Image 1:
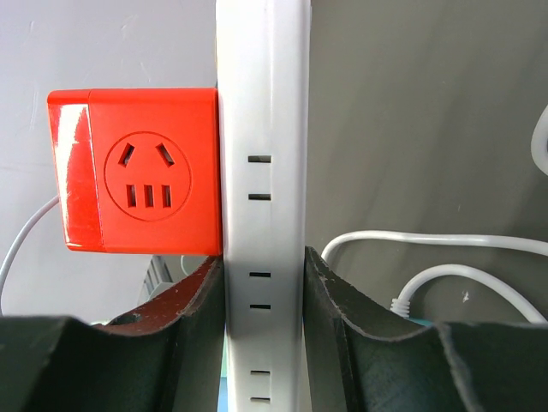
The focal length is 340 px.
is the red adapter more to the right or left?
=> Left
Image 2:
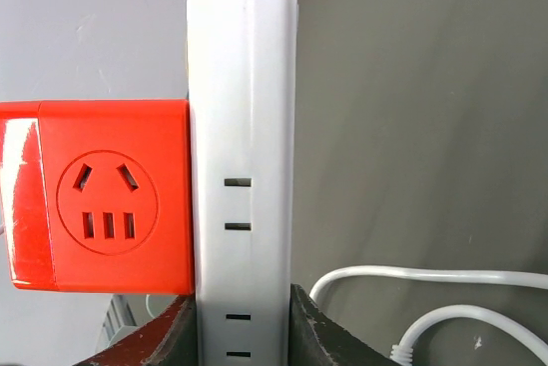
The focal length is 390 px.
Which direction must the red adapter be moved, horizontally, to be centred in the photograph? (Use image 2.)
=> Right
